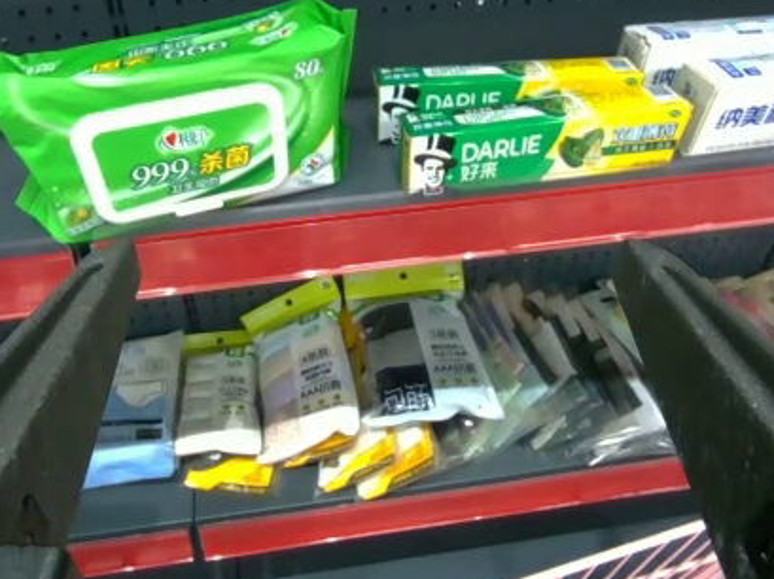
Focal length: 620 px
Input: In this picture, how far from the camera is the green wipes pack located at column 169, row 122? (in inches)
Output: approx. 13.4 inches
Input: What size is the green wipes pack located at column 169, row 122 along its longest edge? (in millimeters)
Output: approx. 188 millimeters
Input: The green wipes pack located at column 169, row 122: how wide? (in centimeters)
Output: approx. 10.7 centimeters
